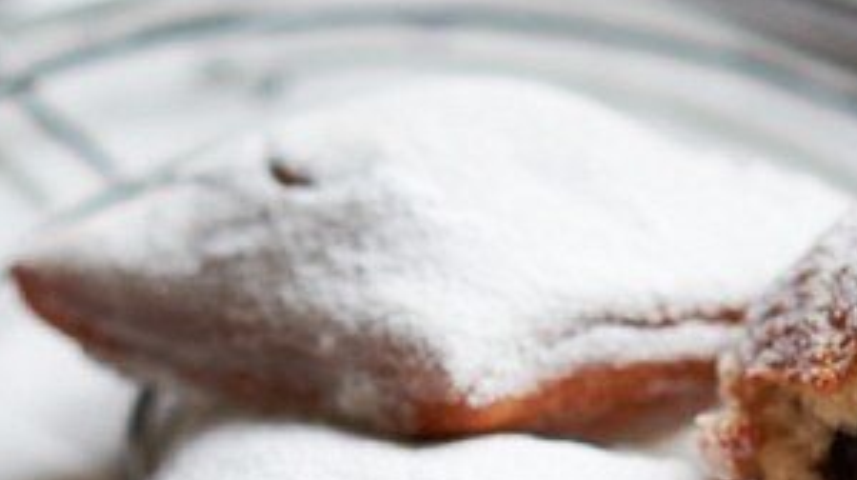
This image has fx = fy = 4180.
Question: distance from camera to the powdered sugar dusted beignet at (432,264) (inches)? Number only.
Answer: 16.0

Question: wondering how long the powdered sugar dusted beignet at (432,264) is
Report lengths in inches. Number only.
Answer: 3.2

